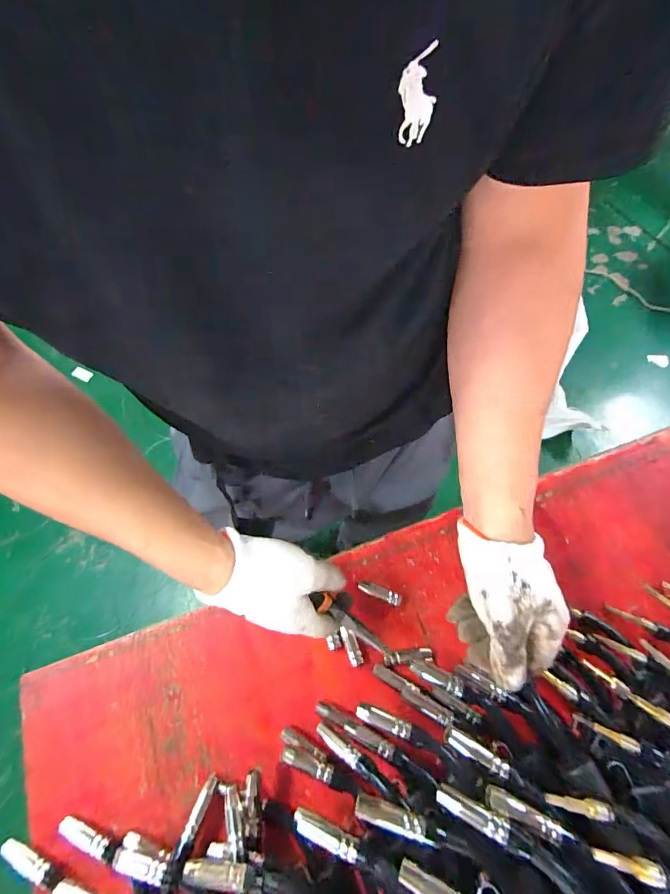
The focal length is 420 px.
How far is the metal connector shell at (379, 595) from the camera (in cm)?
50.5
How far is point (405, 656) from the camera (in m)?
0.472
